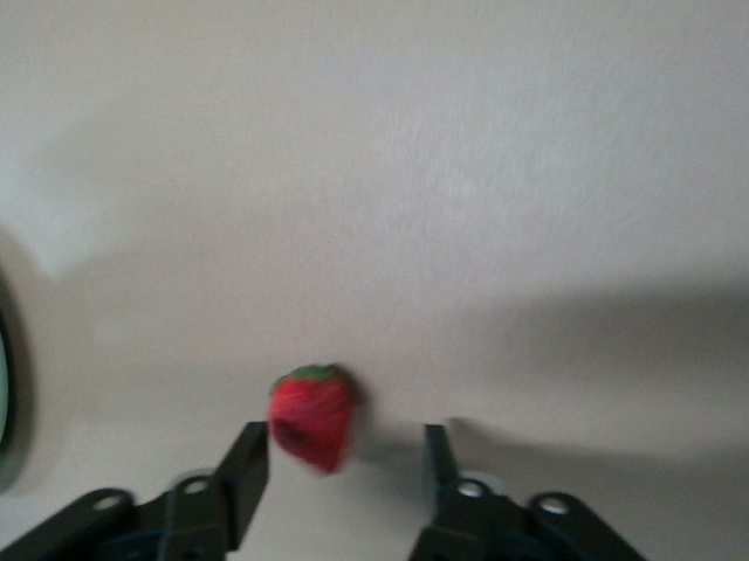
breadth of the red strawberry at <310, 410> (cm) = 3.1
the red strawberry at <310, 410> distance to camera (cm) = 16.2
